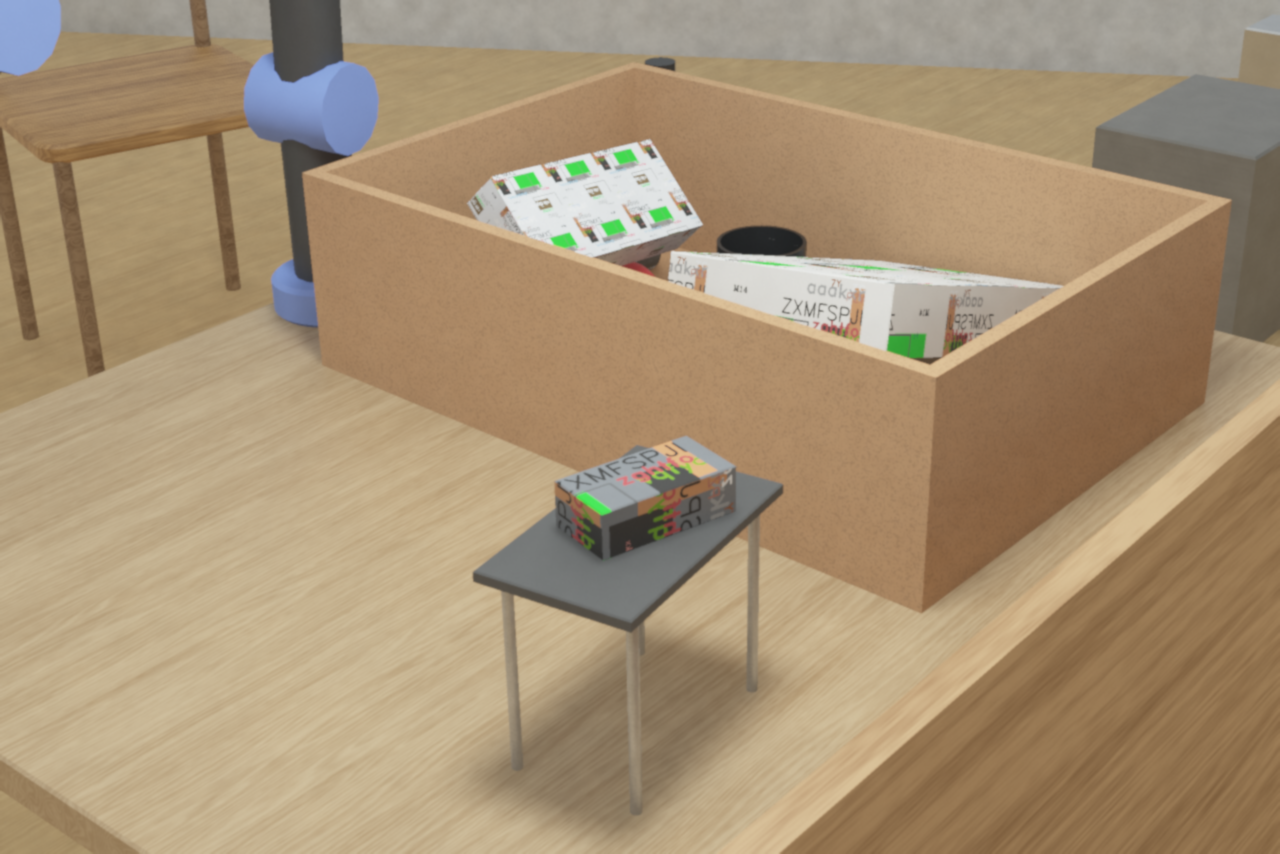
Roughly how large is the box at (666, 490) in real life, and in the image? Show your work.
Physical span ≈ 10.4 cm
Opposite edges: (558, 527), (735, 467)
Span in pixels = √((735 − 558)² + (527 − 467)²) = 187 px
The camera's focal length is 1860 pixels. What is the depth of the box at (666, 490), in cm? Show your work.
Distance from the camera = focal length × physical span / span in pixels = 1860 × 10.4 / 187 = 103.4 cm
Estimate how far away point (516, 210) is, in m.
1.434
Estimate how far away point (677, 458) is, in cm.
105.0
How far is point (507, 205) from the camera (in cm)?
143.2
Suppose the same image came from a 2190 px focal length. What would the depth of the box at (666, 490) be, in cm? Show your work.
Distance from the camera = focal length × physical span / span in pixels = 2190 × 10.4 / 187 = 121.8 cm
